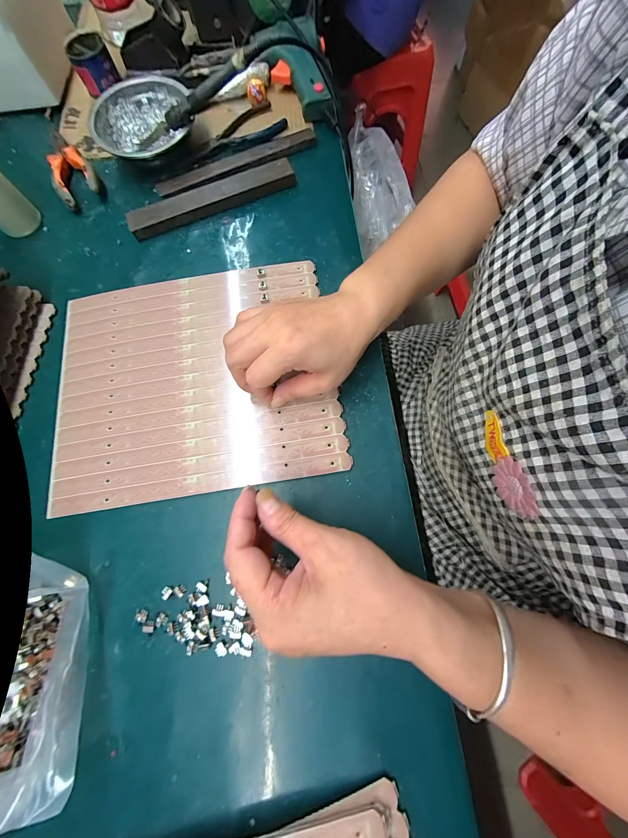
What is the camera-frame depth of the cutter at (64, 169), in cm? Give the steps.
Edge pixels: (52, 134), (101, 191)
Actual size across the line of sight ≈ 9.6 cm
Size in the image = sqrt((101 - 52)^2 + (191 - 134)^2) = 75 px
Focal length ≈ 290 px
Distance = focal length * actual size / size in the image = 290 * 9.6 / 75 = 37.1 cm
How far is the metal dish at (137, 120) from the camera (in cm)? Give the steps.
Edge pixels: (89, 126), (190, 126)
Actual size across the line of sight ≈ 12.8 cm
Size in the image = 190 - 89 = 101 px
Distance = focal length * actual size / size in the image = 290 * 12.8 / 101 = 36.8 cm
